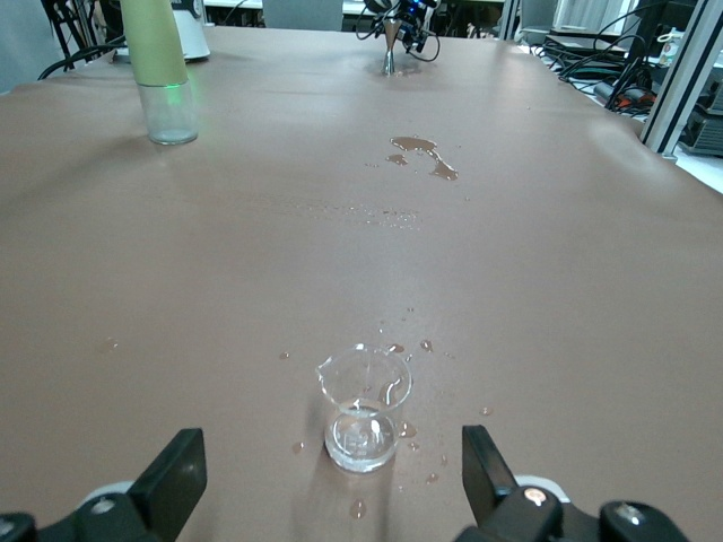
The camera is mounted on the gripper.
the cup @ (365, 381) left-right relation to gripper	right
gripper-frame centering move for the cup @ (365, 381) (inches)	right 0.5, down 1.4
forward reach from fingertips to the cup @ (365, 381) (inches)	5.8
